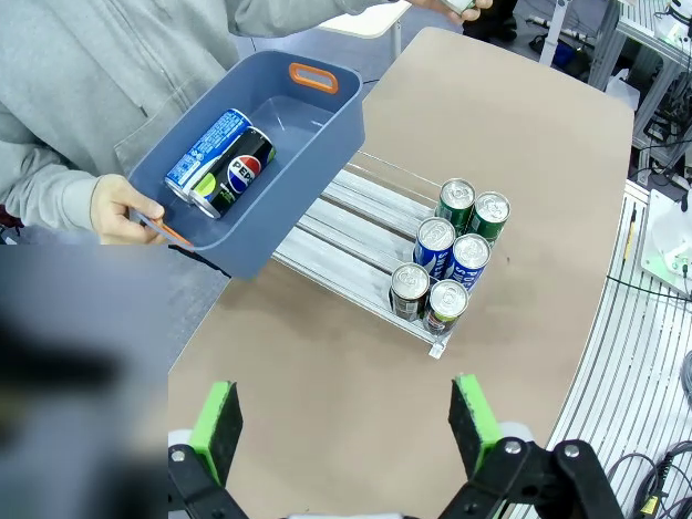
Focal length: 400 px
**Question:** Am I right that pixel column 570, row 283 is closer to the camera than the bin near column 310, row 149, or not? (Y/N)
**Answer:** N

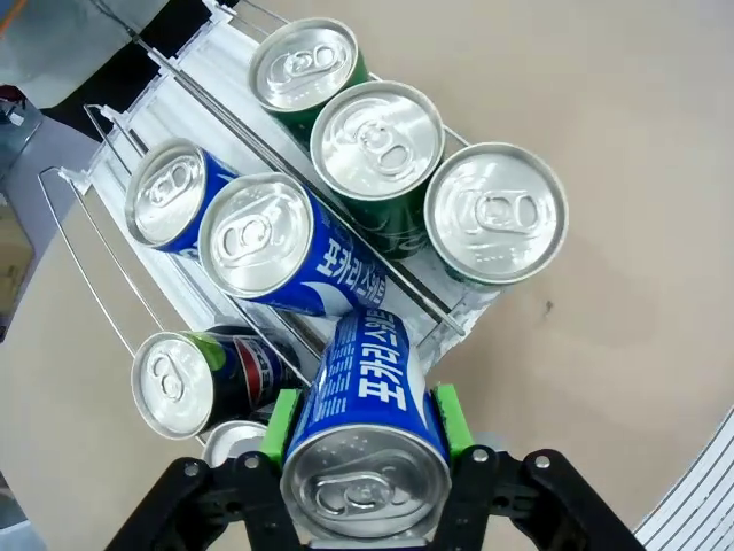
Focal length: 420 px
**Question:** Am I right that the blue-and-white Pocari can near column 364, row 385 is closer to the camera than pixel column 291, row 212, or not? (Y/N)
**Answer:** Y

